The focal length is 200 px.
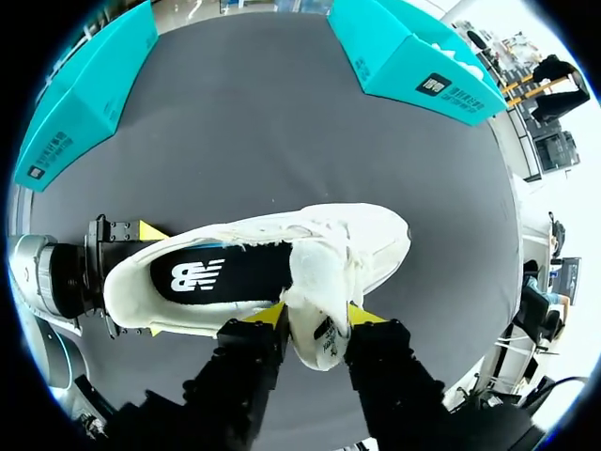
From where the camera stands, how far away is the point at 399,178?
0.26 meters

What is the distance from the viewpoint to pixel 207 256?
6.23 inches

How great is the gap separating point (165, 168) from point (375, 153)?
279 millimetres

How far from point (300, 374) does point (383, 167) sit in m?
0.30

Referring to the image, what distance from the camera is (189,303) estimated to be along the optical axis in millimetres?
154

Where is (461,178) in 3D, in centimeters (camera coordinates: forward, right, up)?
(30.8, 29.4, 10.5)

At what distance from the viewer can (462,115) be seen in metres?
0.30

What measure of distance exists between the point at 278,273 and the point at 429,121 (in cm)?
38.0

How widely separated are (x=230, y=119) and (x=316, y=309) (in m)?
0.24

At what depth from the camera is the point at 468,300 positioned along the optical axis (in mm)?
299

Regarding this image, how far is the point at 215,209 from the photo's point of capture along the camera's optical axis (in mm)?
199

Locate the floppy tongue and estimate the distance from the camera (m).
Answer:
(314,282), 0.111 m

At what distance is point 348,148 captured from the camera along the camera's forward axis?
0.799 feet

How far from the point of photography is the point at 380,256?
180mm

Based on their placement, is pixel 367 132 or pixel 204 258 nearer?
pixel 204 258

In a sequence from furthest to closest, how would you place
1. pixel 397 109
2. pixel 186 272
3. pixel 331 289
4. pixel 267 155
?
pixel 397 109 → pixel 267 155 → pixel 186 272 → pixel 331 289

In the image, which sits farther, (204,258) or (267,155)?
(267,155)

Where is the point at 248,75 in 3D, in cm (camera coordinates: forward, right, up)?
(21.4, -10.0, 23.2)
